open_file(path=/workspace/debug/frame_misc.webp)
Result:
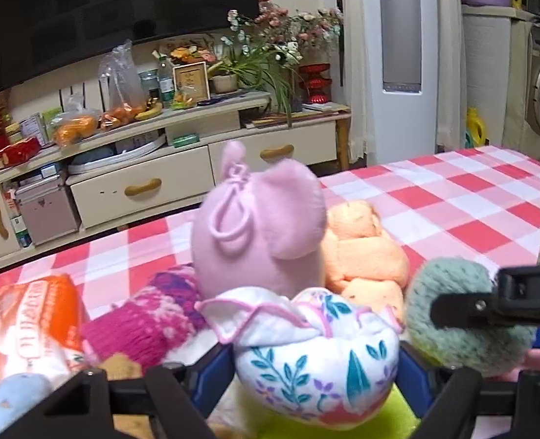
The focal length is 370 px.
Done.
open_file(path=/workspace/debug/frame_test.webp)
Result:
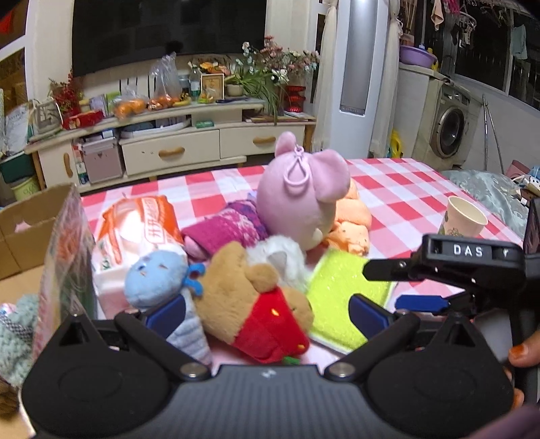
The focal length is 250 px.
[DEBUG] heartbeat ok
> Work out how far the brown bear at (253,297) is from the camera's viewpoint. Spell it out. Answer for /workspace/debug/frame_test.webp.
one hundred seventy-two millimetres
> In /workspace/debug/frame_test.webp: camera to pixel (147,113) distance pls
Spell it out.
one thousand twenty-seven millimetres
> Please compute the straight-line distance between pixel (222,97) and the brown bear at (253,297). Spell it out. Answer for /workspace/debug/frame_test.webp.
one thousand three hundred thirteen millimetres
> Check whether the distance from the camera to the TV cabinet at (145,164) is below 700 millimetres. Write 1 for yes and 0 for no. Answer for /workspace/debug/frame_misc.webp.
0
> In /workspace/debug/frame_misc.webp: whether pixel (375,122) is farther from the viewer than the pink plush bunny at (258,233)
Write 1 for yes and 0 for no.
1
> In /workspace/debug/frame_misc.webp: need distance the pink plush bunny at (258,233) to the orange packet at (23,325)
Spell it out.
one hundred fifty-one millimetres
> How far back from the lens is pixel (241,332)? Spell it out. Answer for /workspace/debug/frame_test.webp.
one hundred sixty-four millimetres
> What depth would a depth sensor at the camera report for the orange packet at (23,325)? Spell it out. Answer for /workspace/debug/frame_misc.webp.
one hundred seventy-two millimetres
